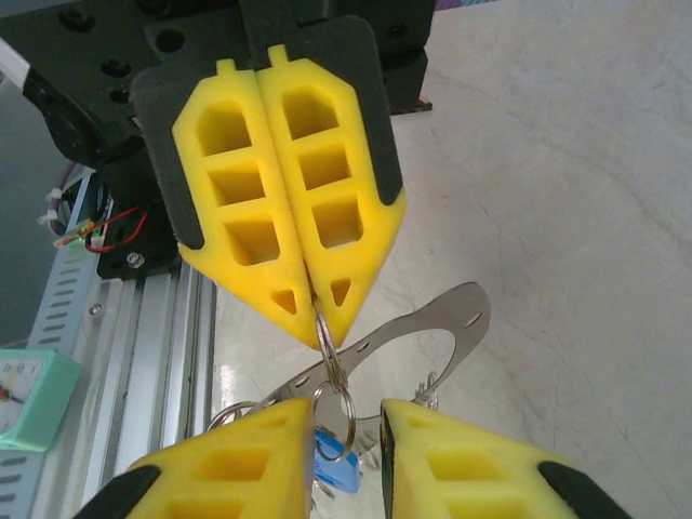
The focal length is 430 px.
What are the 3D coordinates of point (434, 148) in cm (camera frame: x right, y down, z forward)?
(8.9, -10.8, 40.6)

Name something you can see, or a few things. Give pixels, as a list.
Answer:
- blue-headed key (336, 471)
- keyring (460, 316)

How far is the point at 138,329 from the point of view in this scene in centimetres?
32.9

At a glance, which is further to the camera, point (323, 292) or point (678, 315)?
point (678, 315)

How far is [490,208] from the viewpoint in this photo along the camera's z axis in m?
0.358

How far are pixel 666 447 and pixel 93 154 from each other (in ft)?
1.392

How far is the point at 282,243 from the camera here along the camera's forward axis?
9.0 cm

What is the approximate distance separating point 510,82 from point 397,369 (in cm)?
34.3

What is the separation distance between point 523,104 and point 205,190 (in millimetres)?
428

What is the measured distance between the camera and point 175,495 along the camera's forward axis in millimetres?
57

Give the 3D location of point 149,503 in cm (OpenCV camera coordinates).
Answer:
(-2.5, 3.2, 5.5)

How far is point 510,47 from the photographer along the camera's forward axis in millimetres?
489

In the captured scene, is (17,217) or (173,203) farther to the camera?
(17,217)

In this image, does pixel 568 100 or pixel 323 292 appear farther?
pixel 568 100

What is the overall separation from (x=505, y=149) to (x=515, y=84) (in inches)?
4.10

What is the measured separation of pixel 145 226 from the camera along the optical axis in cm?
37.1

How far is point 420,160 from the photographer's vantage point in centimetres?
40.0

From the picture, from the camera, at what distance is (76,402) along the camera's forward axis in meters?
0.296
